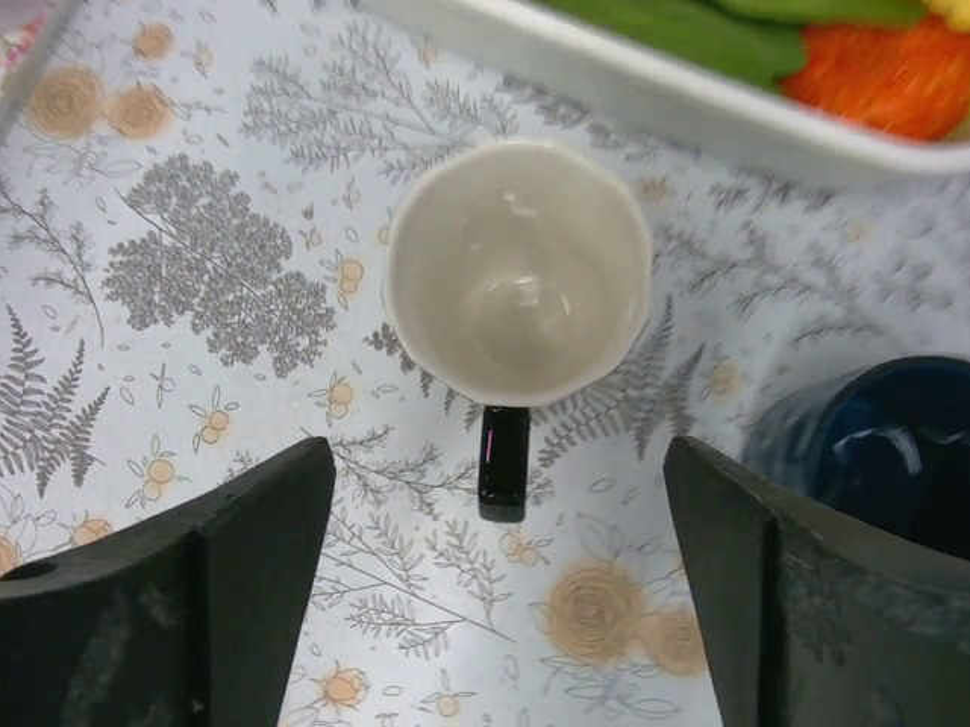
the dark blue mug side-to-side offset (cm): 18.1 to the right
axial distance tip to the dark blue mug (cm): 7.5
